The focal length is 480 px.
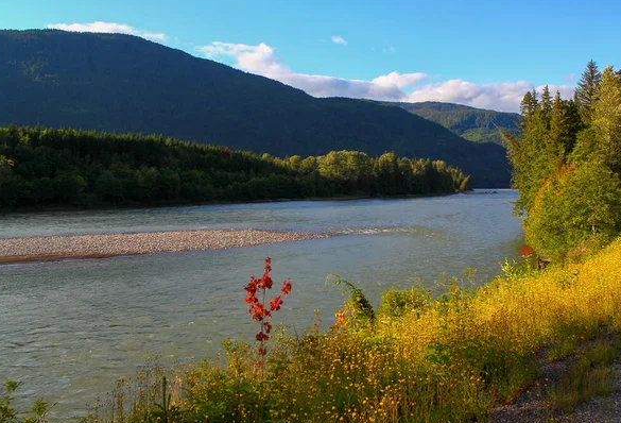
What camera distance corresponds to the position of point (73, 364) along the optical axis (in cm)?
1311

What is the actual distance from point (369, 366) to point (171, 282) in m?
19.6

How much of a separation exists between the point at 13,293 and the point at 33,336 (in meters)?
8.44

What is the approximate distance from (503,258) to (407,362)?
84.8ft

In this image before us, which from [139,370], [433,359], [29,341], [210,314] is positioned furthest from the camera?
[210,314]

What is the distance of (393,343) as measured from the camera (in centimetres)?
923

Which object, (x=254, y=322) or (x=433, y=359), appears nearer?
(x=433, y=359)

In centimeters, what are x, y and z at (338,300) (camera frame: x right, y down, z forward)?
(115, 369, 1989)

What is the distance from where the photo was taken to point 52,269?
29.3 meters

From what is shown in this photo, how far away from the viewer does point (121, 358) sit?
13473 mm

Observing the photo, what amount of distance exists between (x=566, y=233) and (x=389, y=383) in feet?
80.2

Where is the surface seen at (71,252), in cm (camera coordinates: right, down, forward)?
(-1767, 303, 3534)

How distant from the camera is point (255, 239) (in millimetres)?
43443

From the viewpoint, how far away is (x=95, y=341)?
1515cm

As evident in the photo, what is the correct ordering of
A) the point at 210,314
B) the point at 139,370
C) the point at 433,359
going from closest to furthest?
the point at 433,359
the point at 139,370
the point at 210,314

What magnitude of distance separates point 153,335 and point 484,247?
94.4 ft

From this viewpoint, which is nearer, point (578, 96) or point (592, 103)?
point (592, 103)

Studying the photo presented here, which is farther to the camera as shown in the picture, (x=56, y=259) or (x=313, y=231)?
(x=313, y=231)

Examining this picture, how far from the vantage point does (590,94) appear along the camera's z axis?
59259mm

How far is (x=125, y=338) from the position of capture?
15433 mm

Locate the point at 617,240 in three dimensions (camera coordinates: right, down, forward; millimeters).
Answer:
(13495, 1285, 21037)

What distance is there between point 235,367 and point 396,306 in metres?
7.50

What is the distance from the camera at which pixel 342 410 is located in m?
6.70
